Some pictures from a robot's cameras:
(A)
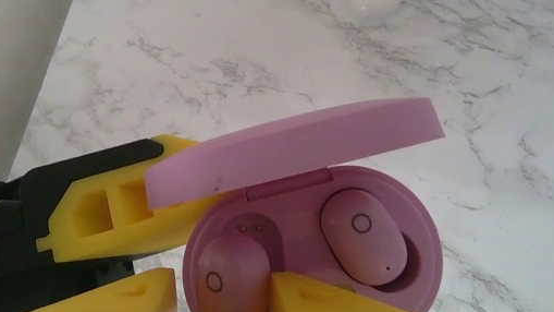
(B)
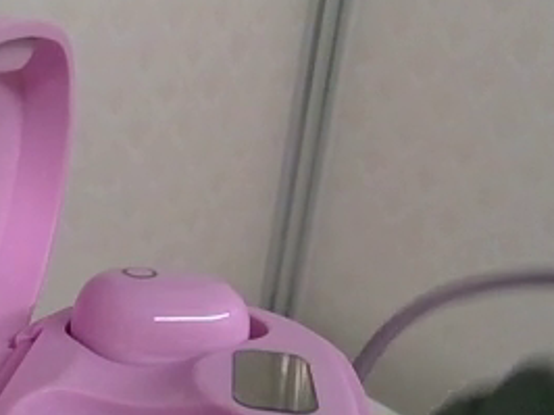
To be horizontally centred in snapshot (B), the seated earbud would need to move right.
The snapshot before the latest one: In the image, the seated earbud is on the right.
